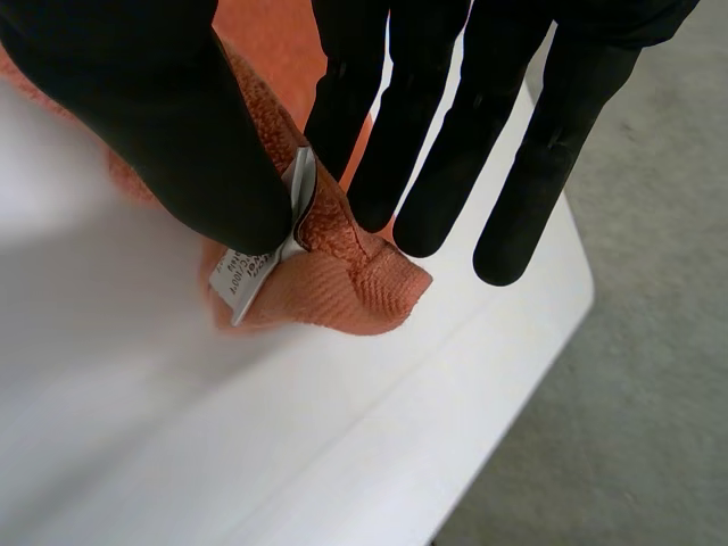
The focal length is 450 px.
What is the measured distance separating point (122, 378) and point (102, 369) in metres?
0.01

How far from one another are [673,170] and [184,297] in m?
0.64

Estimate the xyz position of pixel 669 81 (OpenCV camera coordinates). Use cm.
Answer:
(39.5, -24.0, 56.7)

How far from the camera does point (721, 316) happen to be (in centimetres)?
61.5

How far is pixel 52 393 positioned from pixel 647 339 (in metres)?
0.76

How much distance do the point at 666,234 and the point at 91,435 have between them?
70.7 cm

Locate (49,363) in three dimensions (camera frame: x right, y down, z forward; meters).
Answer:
(-0.155, 0.047, 0.222)

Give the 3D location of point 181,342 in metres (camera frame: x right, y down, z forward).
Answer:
(-0.104, 0.043, 0.261)

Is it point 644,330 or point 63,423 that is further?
point 644,330

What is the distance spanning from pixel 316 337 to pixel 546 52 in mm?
562

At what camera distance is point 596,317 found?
727 mm

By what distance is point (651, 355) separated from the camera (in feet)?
2.27

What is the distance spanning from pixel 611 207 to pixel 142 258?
650 millimetres

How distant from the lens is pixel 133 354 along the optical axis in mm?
245

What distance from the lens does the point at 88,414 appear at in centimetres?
23.4

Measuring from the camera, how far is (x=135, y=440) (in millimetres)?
249

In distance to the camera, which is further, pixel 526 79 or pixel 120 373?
pixel 526 79

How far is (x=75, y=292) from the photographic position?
0.23m

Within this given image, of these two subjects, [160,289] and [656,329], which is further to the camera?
[656,329]

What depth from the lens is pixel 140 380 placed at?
0.25 metres

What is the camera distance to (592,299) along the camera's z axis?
709 millimetres
